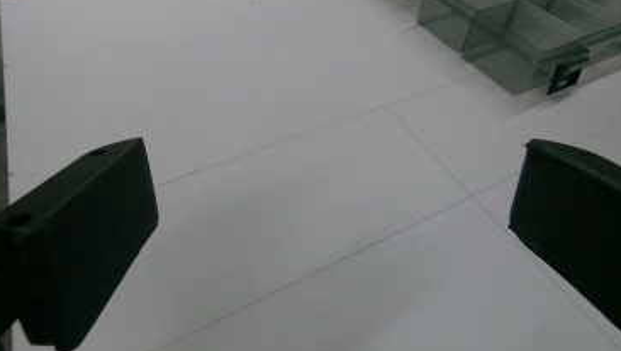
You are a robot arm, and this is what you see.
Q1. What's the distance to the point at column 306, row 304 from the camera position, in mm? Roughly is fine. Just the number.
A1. 180

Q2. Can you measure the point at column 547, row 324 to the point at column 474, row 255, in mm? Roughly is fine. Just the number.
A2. 46

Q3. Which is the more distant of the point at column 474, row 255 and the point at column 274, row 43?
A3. point at column 274, row 43

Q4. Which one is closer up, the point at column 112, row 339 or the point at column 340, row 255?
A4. point at column 112, row 339

